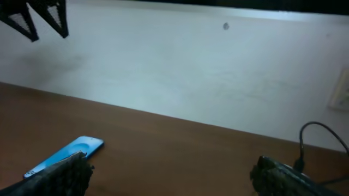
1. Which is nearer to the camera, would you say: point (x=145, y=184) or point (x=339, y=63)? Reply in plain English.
Of the two, point (x=145, y=184) and point (x=339, y=63), the one nearest the camera is point (x=145, y=184).
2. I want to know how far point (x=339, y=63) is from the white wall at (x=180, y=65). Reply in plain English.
The white wall at (x=180, y=65) lies at a distance from point (x=339, y=63) of about 462 mm.
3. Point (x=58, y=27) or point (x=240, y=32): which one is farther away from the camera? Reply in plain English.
Of point (x=58, y=27) and point (x=240, y=32), the camera is farther from point (x=240, y=32).
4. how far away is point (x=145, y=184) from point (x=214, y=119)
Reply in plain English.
Between point (x=214, y=119) and point (x=145, y=184), the distance is 365 mm.
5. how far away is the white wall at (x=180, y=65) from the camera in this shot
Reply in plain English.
The scene depth at the white wall at (x=180, y=65) is 610 mm.
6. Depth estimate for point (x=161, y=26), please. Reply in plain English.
From where the picture was taken, point (x=161, y=26) is about 587 mm away.
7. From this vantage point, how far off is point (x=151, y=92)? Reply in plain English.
Along the camera's viewing axis, point (x=151, y=92) is 665 mm out.
